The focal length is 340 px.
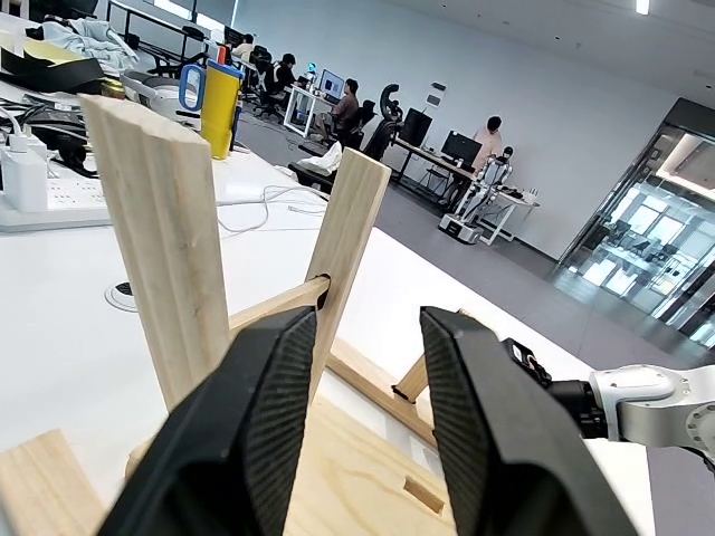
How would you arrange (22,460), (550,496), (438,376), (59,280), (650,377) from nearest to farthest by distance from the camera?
(550,496)
(438,376)
(22,460)
(650,377)
(59,280)

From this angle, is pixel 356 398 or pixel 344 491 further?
pixel 356 398

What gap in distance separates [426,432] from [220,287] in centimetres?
29.1

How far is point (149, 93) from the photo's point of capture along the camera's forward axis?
93.7 cm

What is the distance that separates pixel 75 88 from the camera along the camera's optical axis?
0.838 m

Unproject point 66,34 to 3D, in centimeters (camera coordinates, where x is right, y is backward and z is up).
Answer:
(-106.1, -117.9, 92.4)

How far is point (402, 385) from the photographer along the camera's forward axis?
0.374 m

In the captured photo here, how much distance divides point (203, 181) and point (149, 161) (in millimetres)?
16

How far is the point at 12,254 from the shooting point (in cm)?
35.1

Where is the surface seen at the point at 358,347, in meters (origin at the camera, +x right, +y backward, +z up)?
(-0.009, -0.443, -0.072)

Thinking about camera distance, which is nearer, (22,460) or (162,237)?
(162,237)

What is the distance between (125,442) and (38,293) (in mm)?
193

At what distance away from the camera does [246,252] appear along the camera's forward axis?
536mm

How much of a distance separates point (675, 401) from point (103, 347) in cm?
48.0

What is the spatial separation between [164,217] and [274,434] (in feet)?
0.274

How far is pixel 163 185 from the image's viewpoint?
105mm

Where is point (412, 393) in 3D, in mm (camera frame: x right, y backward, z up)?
(52, -368, -109)

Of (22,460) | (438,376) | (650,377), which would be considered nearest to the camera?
(438,376)

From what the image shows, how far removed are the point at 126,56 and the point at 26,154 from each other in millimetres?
1222

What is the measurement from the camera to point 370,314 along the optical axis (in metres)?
0.526

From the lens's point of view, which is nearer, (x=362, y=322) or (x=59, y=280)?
(x=59, y=280)

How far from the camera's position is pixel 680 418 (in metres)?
0.265

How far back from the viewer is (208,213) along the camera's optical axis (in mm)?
120
